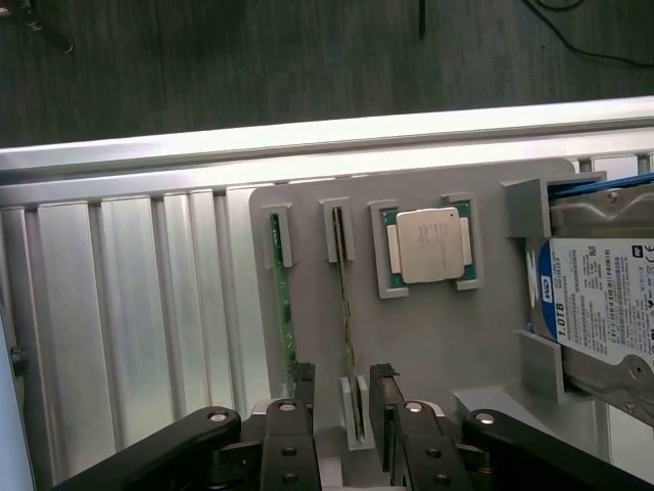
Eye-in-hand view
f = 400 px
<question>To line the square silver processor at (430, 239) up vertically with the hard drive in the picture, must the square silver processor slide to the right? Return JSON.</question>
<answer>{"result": "yes"}</answer>
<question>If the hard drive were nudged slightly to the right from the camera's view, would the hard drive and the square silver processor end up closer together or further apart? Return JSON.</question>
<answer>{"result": "further apart"}</answer>
